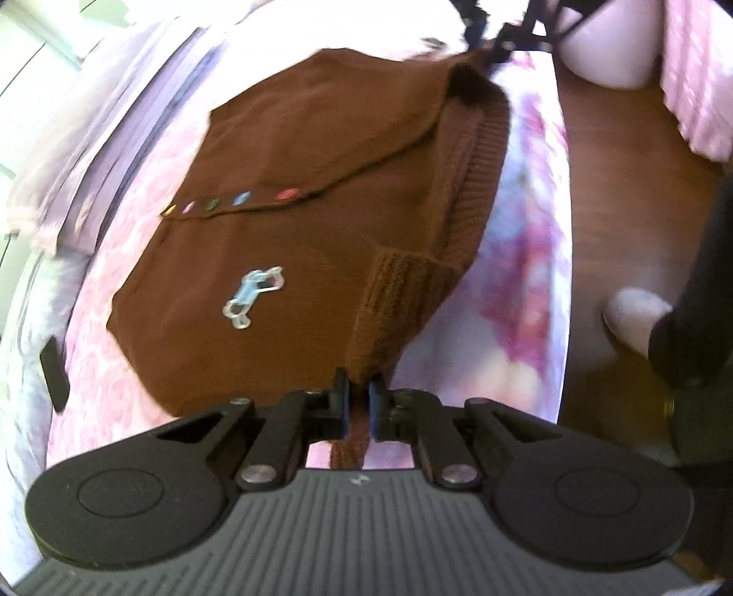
Q1. Along the viewing direction, how far away is the point at [209, 437], in centimeters? Roughly is fine.
A1. 7cm

Q2. Along the viewing direction, how far away is the brown knitted cardigan near [298, 183], in centimeters? Roughly is fine.
A2. 28cm

Q3. Along the viewing direction, how far away is the point at [447, 213], in centimeters? Roughly is fine.
A3. 19cm

Q4. Along the viewing direction, how far away is the point at [241, 36], in centimeters? Roughly is fine.
A4. 74cm

Q5. Along the viewing direction, how far away is the pink patterned sheet near [114, 358], in centimeters? Roughly is fine.
A5. 38cm

